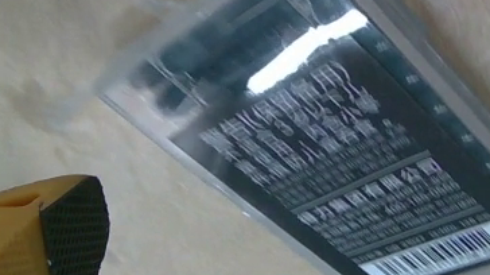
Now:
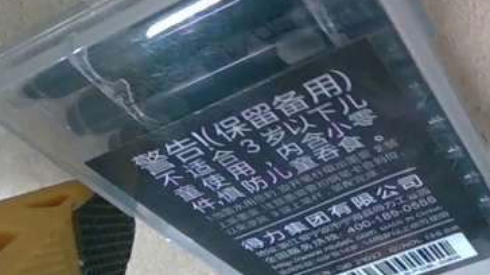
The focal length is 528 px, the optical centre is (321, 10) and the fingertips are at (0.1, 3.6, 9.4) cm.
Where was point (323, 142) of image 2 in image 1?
[340, 124]
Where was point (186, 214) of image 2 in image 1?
[249, 186]
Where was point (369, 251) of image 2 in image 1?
[411, 233]
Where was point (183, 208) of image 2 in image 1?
[245, 181]
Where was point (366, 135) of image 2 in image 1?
[375, 120]
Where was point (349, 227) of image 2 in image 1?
[386, 207]
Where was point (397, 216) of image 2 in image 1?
[427, 200]
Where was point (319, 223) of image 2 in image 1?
[358, 201]
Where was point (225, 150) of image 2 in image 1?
[264, 129]
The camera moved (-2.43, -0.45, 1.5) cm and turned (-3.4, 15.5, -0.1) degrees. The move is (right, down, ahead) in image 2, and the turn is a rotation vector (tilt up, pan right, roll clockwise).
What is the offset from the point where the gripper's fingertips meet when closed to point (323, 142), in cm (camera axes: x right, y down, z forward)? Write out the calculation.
Match in image 1: (340, 124)
Lens distortion: small
Corrected for the turn = (340, 124) rotated by (3.4, -15.5, 0.1) degrees = (195, 94)
Shift in x = 195 - 323 = -128 px
Pixels from centre = 195 - 321 = -126 px
Depth = (focal length × move right - pixels from centre × move ahead) / shift = (528 × (-2.43) - (-126) × 1.5) / (-128) = (-1283.04 - (-189)) / (-128) = -1094.04 / (-128) = 8.5 cm
Right of the camera = (x - centre x) × depth / focal length = (323 - 321) × 8.5 / 528 = 0.0 cm
Down from the camera = (y - centre y) × depth / focal length = (142 - 10) × 8.5 / 528 = 2.1 cm
Offset = (right, down, depth) - fingertips = (0.0, 2.1, 8.5) - (0.1, 3.6, 9.4) = (-0.1, -1.5, -0.9) cm
Would closing now pinch that exact spot? maybe
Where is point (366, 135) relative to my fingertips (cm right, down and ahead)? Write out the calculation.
Match in image 1: (375, 120)
Lens distortion: small
Corrected for the turn = (375, 120) rotated by (3.4, -15.5, 0.1) degrees = (231, 88)
Shift in x = 231 - 366 = -135 px
Pixels from centre = 231 - 321 = -90 px
Depth = (focal length × move right - pixels from centre × move ahead) / shift = (528 × (-2.43) - (-90) × 1.5) / (-135) = (-1283.04 - (-135)) / (-135) = -1148.04 / (-135) = 8.5 cm
Right of the camera = (x - centre x) × depth / focal length = (366 - 321) × 8.5 / 528 = 0.7 cm
Down from the camera = (y - centre y) × depth / focal length = (135 - 10) × 8.5 / 528 = 2.0 cm
Offset = (right, down, depth) - fingertips = (0.7, 2.0, 8.5) - (0.1, 3.6, 9.4) = (0.6, -1.6, -0.9) cm
Would closing now pinch that exact spot? no
